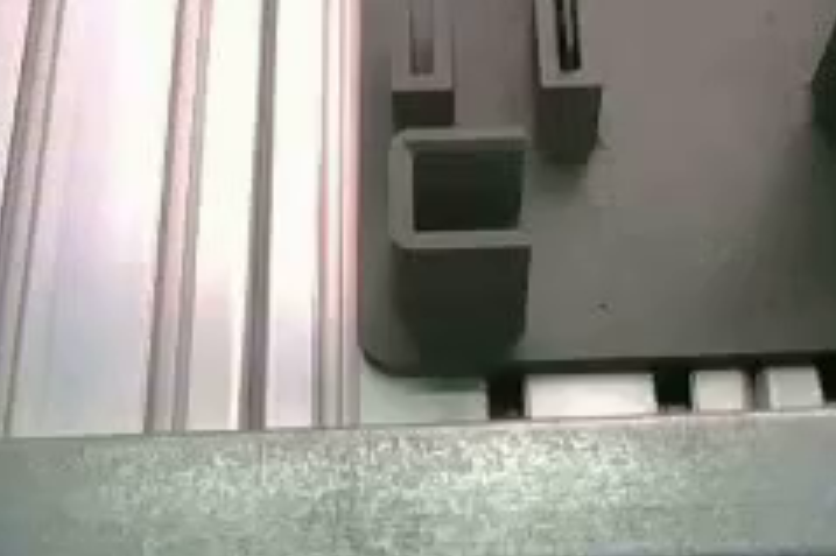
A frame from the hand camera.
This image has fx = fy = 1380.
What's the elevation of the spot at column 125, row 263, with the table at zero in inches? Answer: About 0.0 in.
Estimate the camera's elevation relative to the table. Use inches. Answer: About 12.0 in.
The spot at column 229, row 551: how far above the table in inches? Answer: About 6.7 in.
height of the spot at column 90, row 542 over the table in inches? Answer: About 6.7 in.
